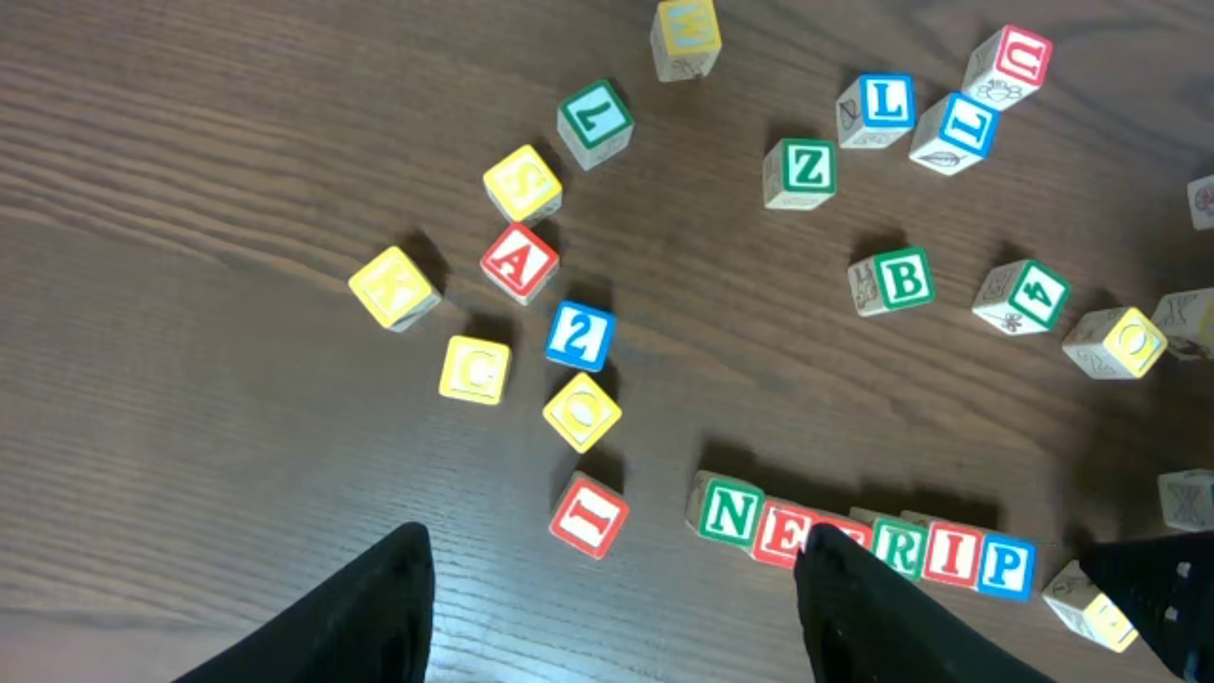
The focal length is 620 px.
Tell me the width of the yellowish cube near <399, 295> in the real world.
It's about 3.0 centimeters across.
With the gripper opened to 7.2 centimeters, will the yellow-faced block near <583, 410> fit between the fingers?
yes
